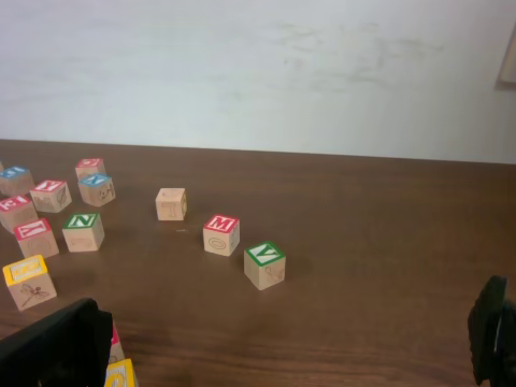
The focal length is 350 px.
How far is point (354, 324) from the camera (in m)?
0.306
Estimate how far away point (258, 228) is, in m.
0.427
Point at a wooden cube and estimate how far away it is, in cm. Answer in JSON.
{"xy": [264, 257], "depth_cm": 33.3}
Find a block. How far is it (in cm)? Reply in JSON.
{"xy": [28, 277], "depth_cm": 29.9}
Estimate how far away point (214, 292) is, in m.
0.332
